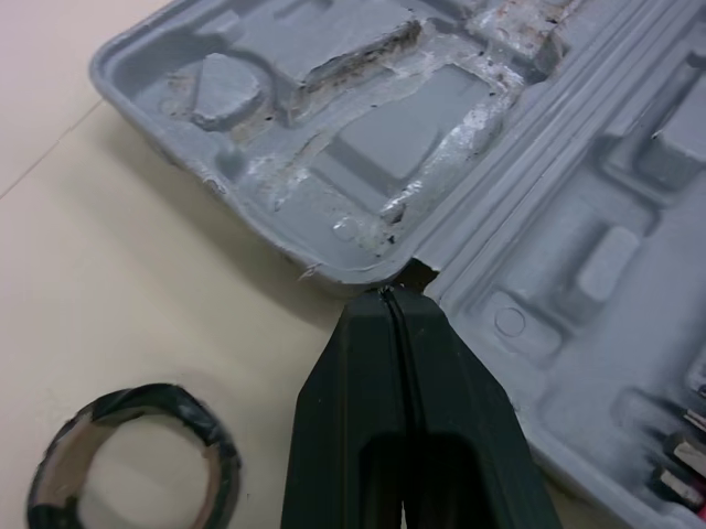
Euclidean the black tape roll at 138,456–pixel 682,82:
22 centimeters
line length pixel 646,379 to pixel 306,424:
9 centimeters
camera depth of pixel 646,379:
11 centimeters
which nearer pixel 474,213 or pixel 373,115:
Pixel 474,213
range to the black tape roll at 138,456:
12 centimeters
pixel 682,82 vs pixel 583,206 farther:
Pixel 682,82
closer one (pixel 526,348, pixel 306,424):
Pixel 306,424
real distance pixel 474,213 to pixel 373,115:
5 centimeters
